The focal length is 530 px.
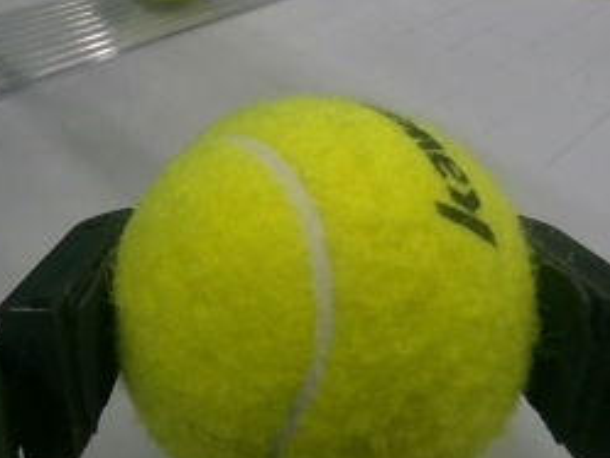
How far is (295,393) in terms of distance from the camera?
0.053 m

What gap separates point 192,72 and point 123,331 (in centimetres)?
22.7

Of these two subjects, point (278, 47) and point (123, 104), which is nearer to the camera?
point (123, 104)

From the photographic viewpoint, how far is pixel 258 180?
2.23 inches

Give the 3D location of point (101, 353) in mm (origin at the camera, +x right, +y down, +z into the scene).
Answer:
(-28, 17, 72)

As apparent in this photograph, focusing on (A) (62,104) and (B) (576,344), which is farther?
(A) (62,104)

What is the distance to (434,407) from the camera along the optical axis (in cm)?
5.4

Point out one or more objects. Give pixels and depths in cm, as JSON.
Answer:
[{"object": "tray", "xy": [113, 23], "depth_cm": 30.5}, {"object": "ball", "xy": [324, 307], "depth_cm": 5.2}]

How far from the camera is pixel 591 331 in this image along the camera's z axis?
2.81 inches

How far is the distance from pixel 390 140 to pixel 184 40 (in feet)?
0.874

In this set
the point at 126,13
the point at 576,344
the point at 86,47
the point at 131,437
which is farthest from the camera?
the point at 126,13

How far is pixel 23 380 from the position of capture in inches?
2.54

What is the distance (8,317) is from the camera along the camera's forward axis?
2.46 inches

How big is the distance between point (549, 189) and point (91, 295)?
0.194 meters

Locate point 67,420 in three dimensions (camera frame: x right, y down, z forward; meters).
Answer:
(-0.031, 0.025, 0.066)

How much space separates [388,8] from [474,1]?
6.2 centimetres

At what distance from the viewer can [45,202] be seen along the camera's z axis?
0.192 m

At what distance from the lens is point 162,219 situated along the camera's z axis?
0.200ft
